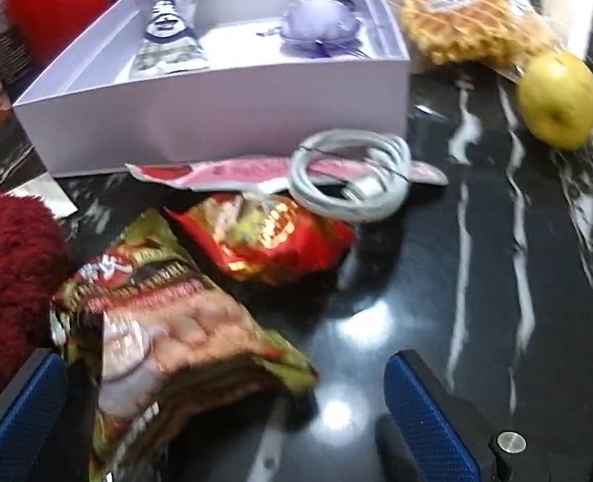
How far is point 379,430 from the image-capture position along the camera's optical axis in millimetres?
132

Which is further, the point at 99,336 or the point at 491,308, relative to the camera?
the point at 491,308

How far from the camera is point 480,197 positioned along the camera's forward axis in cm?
19.7

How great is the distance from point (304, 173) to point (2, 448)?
139 mm

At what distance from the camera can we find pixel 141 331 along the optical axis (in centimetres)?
10.8

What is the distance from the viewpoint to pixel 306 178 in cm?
16.3

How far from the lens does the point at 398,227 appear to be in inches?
7.44

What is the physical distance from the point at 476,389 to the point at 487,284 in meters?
0.047

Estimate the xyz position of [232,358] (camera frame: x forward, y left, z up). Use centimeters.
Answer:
(11.4, 1.7, -3.3)

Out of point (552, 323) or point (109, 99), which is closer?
point (552, 323)

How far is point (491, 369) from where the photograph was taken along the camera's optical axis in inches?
5.57

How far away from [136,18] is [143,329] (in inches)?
13.92

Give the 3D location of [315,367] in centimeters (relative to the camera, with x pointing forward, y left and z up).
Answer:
(15.0, -0.8, -4.6)

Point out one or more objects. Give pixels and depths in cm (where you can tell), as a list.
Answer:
- coiled white cable (351, 171)
- pink wrapper (234, 171): 18.2 cm
- red snack packet (269, 230): 15.6 cm
- brown snack packet (179, 346): 10.8 cm
- yellow fruit (560, 99): 18.4 cm
- open lilac box (221, 120): 20.6 cm

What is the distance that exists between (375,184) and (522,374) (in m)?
0.094

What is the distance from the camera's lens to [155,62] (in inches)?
11.79

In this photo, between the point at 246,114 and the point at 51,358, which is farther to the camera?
the point at 246,114

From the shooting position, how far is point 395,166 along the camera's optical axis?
0.581 ft
